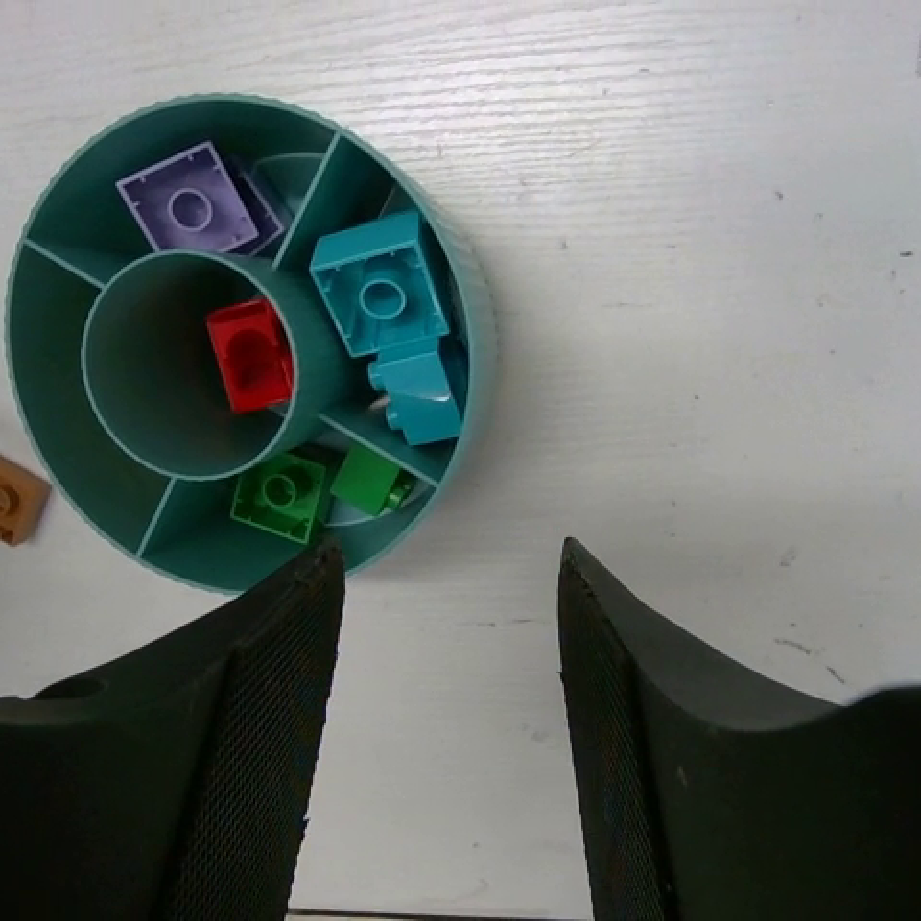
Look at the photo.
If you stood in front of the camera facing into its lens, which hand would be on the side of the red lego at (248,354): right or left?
right
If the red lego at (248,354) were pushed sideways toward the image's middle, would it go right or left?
right
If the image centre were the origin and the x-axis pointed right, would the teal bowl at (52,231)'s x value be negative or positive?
negative
